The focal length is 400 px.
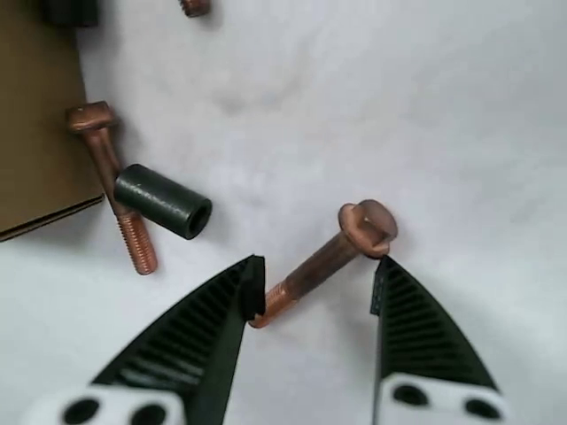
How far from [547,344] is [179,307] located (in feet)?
0.376

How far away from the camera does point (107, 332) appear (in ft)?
0.711

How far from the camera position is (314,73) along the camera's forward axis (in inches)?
5.09

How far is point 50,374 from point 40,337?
1.09 inches

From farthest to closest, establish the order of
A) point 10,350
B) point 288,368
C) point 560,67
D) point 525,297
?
point 10,350
point 288,368
point 525,297
point 560,67

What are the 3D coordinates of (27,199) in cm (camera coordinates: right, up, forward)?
(-9.6, 0.4, 15.0)

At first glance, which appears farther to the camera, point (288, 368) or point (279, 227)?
point (288, 368)

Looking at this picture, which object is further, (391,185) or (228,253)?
(228,253)

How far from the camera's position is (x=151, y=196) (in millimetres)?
152

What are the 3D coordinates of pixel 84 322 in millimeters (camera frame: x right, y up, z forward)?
(-110, -61, 222)

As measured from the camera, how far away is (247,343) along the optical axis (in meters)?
0.179

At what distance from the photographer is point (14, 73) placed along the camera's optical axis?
141 millimetres

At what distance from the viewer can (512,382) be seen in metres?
0.136

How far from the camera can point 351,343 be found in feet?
0.514

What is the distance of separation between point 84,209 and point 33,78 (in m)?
0.056

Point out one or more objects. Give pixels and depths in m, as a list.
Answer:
- copper-coloured flanged metal bolt (328,257): 0.138 m

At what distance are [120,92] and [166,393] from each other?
0.415 feet

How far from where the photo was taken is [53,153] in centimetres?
15.8
